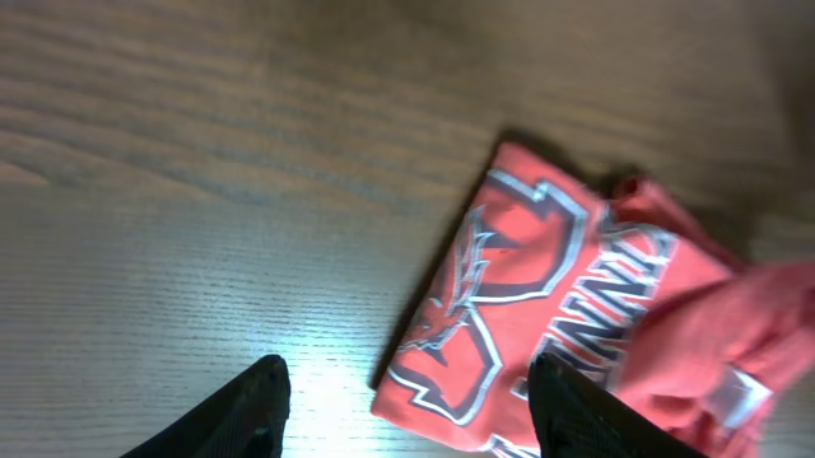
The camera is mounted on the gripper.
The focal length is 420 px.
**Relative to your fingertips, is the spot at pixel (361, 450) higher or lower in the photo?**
In the photo, the spot at pixel (361, 450) appears lower than the fingertips.

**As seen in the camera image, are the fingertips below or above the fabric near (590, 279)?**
In the camera image, the fingertips are below the fabric near (590, 279).

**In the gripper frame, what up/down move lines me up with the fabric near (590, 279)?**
It's 4.8 centimetres down.

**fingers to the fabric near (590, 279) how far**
I estimate 15.7 centimetres.

